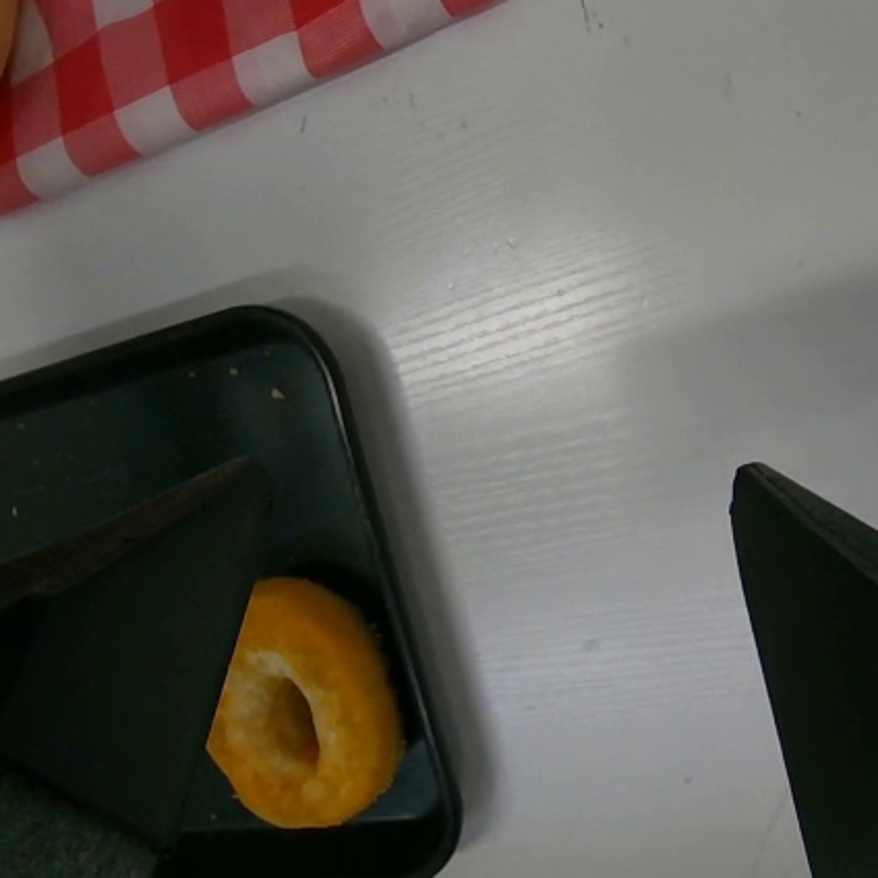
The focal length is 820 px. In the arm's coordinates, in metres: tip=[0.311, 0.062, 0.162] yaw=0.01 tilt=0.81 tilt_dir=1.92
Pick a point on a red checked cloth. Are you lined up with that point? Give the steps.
Red checked cloth: at (174, 13)
Going straight down, the gripper lands at: (651, 384)
Offset right in the image ≈ -0.183 m
Offset up in the image ≈ 0.139 m
Image right, in the arm's axes = (cos(yaw), sin(yaw)) = (cos(0.01), sin(0.01)) = (1.000, 0.010)
Image up, in the arm's axes = (-sin(yaw), cos(yaw)) = (-0.010, 1.000)
Move = offset right × image right + offset up × image up = -0.183 × (1.000, 0.010) + 0.139 × (-0.010, 1.000) = (-0.184, 0.137) m
Goal = tip + move = (0.311, 0.062) + (-0.184, 0.137) = (0.127, 0.199) m
Length of the move = √((-0.184)² + 0.137²) = 0.229 m
Lined up (within 0.02 m)? 0.229 ≥ 0.02, so no
